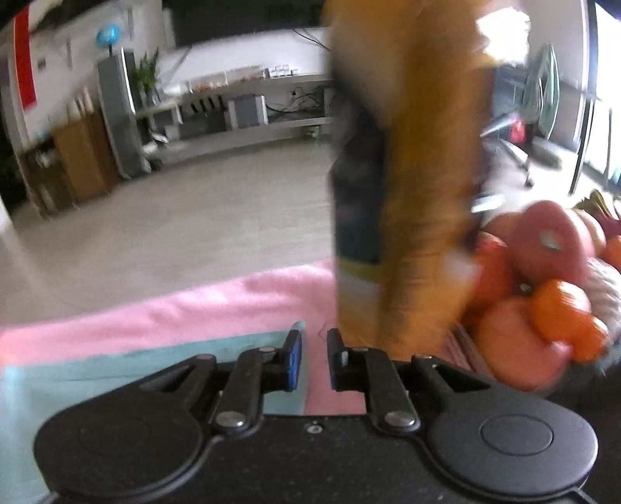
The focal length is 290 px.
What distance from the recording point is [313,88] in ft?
5.786

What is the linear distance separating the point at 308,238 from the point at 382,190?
0.941 m

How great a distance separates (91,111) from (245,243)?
5.117ft

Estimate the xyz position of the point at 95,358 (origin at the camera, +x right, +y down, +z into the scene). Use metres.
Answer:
(-0.220, 0.090, 0.216)

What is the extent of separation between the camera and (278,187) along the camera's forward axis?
139.3 centimetres

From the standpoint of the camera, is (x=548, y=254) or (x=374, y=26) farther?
(x=548, y=254)

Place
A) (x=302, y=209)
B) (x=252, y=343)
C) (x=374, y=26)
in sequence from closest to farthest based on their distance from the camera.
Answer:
(x=374, y=26), (x=252, y=343), (x=302, y=209)

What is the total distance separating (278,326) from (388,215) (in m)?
0.156

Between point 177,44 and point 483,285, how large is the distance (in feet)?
7.201

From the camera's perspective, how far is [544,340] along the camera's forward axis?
0.507ft

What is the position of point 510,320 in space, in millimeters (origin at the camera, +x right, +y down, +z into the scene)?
(138, 37, 169)

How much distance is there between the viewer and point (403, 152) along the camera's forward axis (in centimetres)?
11.1

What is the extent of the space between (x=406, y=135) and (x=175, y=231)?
4.132ft

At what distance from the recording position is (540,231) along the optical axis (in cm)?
17.0

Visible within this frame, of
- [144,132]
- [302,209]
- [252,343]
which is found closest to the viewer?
[252,343]

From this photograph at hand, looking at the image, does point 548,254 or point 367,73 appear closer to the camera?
point 367,73

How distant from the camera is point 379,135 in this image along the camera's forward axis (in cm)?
11.3

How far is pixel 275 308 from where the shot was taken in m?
0.266

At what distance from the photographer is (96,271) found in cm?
100.2

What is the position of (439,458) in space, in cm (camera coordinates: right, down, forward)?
(2.3, 3.6, 4.2)

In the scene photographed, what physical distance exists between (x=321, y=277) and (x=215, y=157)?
6.133 ft

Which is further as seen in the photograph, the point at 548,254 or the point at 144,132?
the point at 144,132

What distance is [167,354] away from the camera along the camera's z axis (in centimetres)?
22.3
